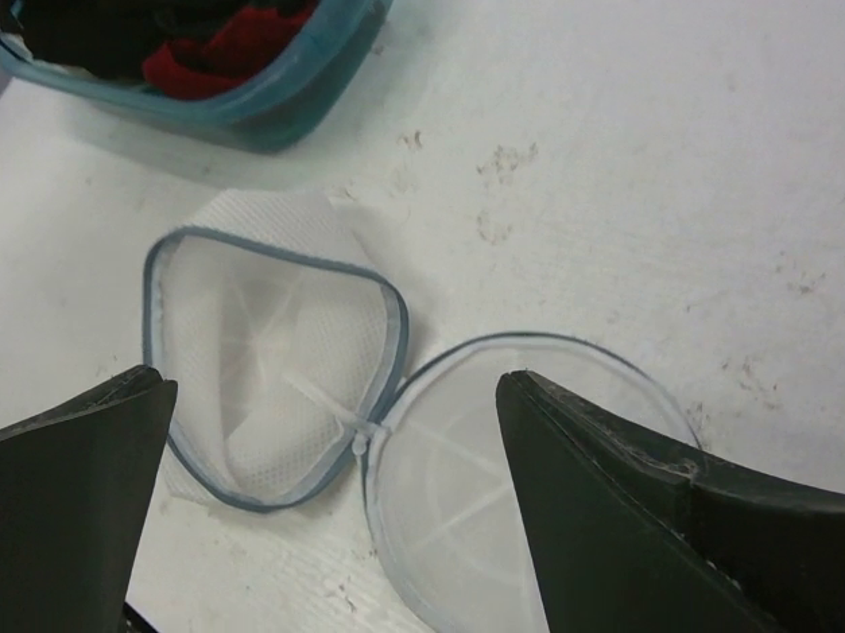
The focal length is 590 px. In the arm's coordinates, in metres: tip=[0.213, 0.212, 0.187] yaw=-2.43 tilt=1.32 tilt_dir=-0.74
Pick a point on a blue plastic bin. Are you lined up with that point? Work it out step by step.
Blue plastic bin: at (262, 115)
Where the gripper would land if lowered vertically: (480, 475)
Gap right in the picture ≈ -0.113 m
Gap up in the picture ≈ 0.233 m
Picture right, in the arm's axes = (cos(yaw), sin(yaw)) = (cos(-2.43), sin(-2.43)) = (-0.757, -0.653)
Picture up, in the arm's axes = (-sin(yaw), cos(yaw)) = (0.653, -0.757)
Move = gap right × picture right + gap up × picture up = -0.113 × (-0.757, -0.653) + 0.233 × (0.653, -0.757) = (0.238, -0.103) m
Goal = tip + move = (0.213, 0.212) + (0.238, -0.103) = (0.451, 0.109) m
Distance to move = √(0.238² + (-0.103)²) = 0.259 m
Lined up (within 0.02 m)? 0.259 ≥ 0.02, so no
